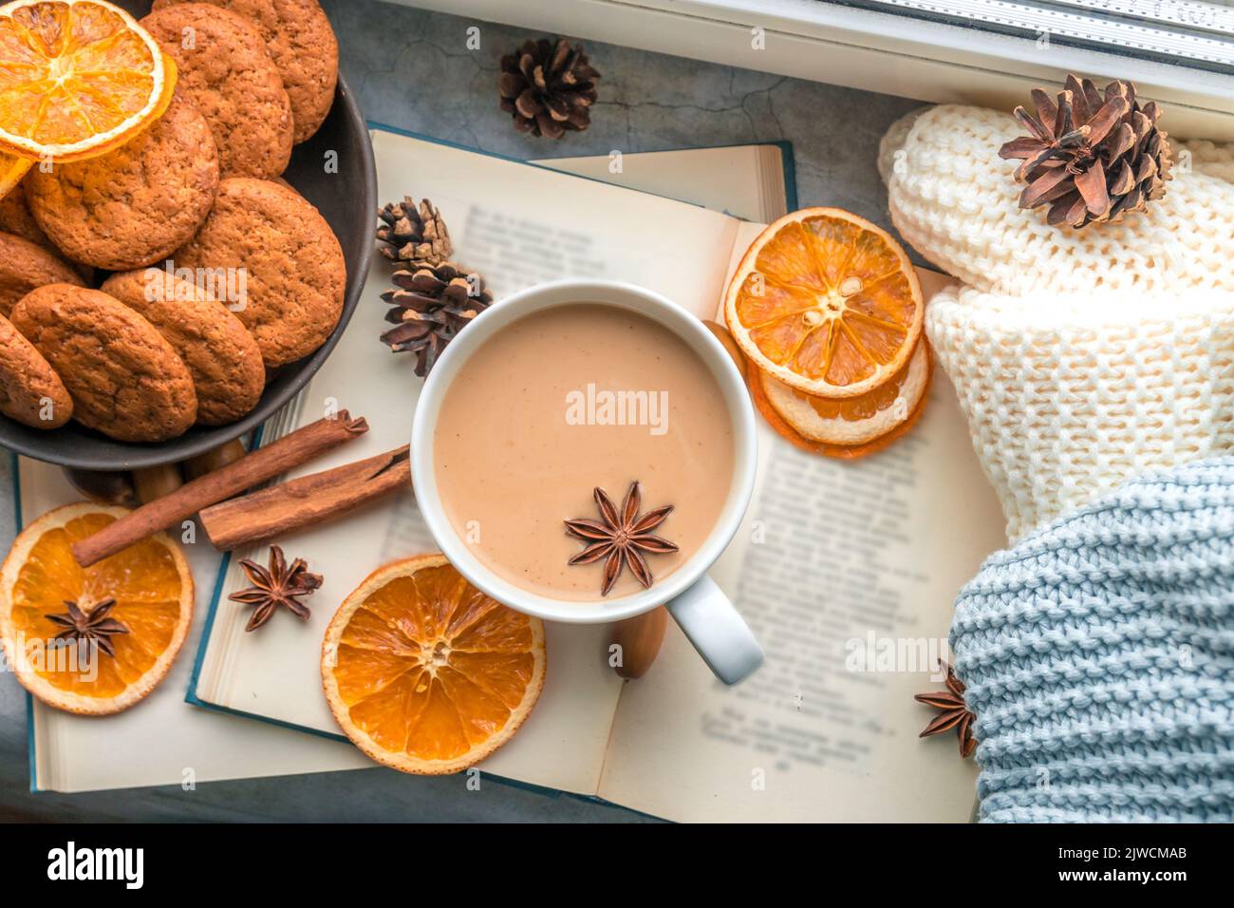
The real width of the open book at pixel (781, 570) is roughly 23.4 cm.
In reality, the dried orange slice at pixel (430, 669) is 6.4 cm wide.
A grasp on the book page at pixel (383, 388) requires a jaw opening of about 11.4 cm.
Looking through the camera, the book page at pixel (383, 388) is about 41.7 cm away.
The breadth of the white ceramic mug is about 8.7 cm.
